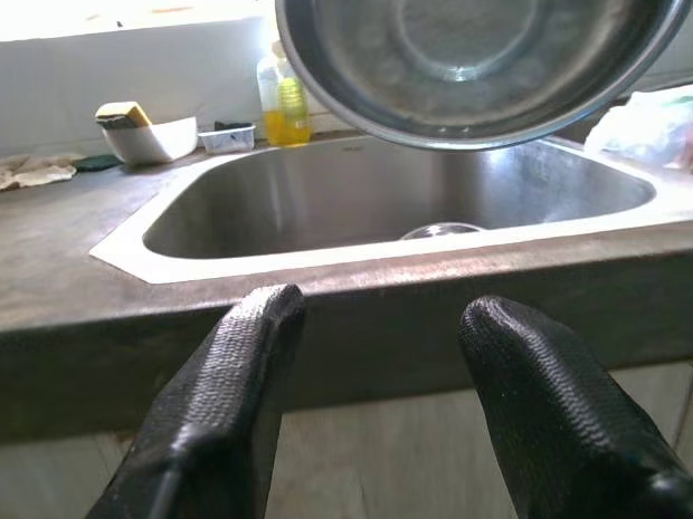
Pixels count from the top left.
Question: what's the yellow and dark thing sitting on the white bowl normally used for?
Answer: it looks like a sponge, which is normally used for scrubbing dishes.

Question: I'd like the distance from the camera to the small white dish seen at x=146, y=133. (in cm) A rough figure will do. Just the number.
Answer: 64

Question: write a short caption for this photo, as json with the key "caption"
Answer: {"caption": "a round metal piece held up over a kitchen sink, with black gripper fingers in front"}

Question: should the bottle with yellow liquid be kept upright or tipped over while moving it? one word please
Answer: upright

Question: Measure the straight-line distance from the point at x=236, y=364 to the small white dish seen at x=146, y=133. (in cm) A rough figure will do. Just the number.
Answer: 66

